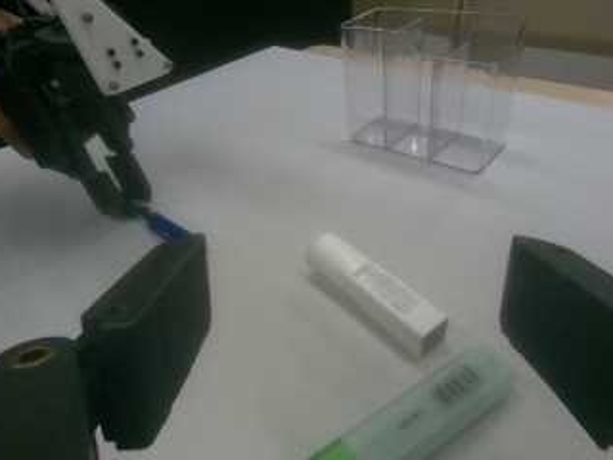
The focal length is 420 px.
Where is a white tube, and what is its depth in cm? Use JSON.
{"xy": [376, 292], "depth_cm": 21.5}
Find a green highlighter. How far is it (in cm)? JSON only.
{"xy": [420, 407], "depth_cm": 17.0}
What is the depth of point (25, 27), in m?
0.242
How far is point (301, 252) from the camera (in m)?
0.277
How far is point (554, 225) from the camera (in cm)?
27.2
